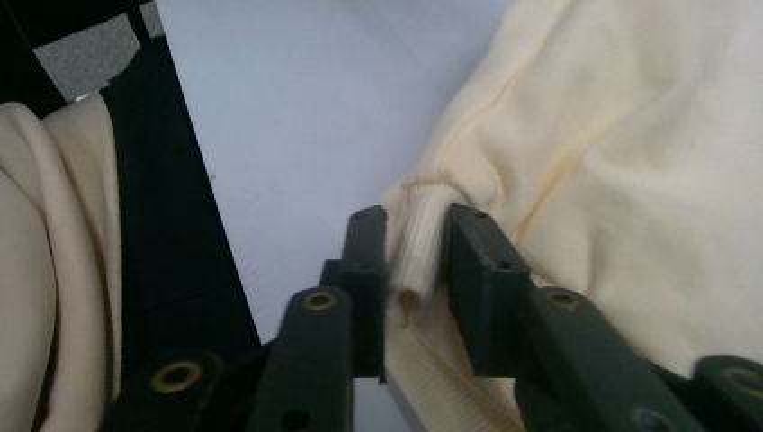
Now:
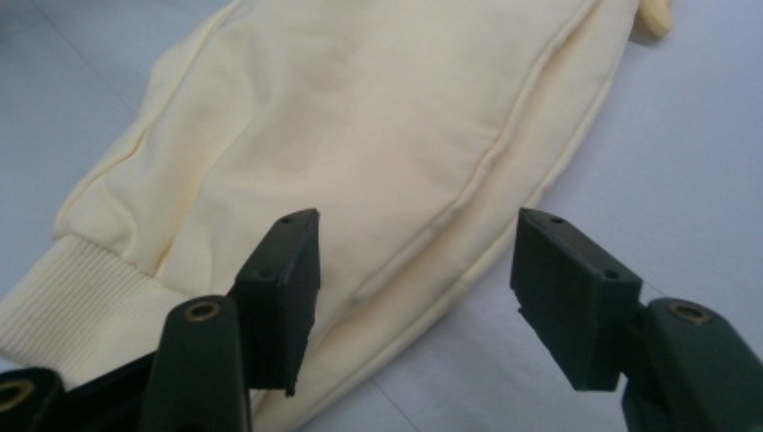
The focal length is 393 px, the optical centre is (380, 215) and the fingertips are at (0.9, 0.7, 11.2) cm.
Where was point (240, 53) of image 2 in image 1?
[630, 12]
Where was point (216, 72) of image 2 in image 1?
[601, 31]
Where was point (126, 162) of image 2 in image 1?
[493, 115]
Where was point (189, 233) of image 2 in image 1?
[564, 215]
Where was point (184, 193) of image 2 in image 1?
[549, 167]
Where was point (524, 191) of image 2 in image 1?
out of view
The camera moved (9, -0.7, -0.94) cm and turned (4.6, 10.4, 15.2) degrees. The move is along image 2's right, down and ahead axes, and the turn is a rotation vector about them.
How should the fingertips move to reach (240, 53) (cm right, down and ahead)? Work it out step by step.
In image 1: (630, 12)
Lens distortion: small
With the camera's turn undone = (630, 12) rotated by (-4.6, -10.4, -15.2) degrees = (484, 22)
Shift in x = 484 - 240 = 244 px
Pixels from centre = 484 - 380 = 104 px
Depth = (focal length · move right - pixels from centre · move ahead) / shift = (393 · 9 - 104 · (-0.94)) / 244 = (3537 - (-97.76)) / 244 = 3634.76 / 244 = 14.9 cm
Right of the camera = (x - centre x) · depth / focal length = (240 - 380) · 14.9 / 393 = -5.3 cm
Down from the camera = (y - centre y) · depth / focal length = (53 - 215) · 14.9 / 393 = -6.1 cm
From the fingertips = (right, down, depth) - fingertips = (-5.3, -6.1, 14.9) - (0.9, 0.7, 11.2) = (-6.2, -6.8, 3.7) cm
Would closing now pinch that exact spot? no
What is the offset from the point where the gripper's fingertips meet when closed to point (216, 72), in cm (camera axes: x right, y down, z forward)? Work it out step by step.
In image 1: (601, 31)
Lens distortion: small
With the camera's turn undone = (601, 31) rotated by (-4.6, -10.4, -15.2) degrees = (465, 42)
Shift in x = 465 - 216 = 249 px
Pixels from centre = 465 - 380 = 85 px
Depth = (focal length · move right - pixels from centre · move ahead) / shift = (393 · 9 - 85 · (-0.94)) / 249 = (3537 - (-79.9)) / 249 = 3616.9 / 249 = 14.5 cm
Right of the camera = (x - centre x) · depth / focal length = (216 - 380) · 14.5 / 393 = -6.1 cm
Down from the camera = (y - centre y) · depth / focal length = (72 - 215) · 14.5 / 393 = -5.3 cm
From the fingertips = (right, down, depth) - fingertips = (-6.1, -5.3, 14.5) - (0.9, 0.7, 11.2) = (-7.0, -6.0, 3.3) cm
Would closing now pinch that exact spot? no
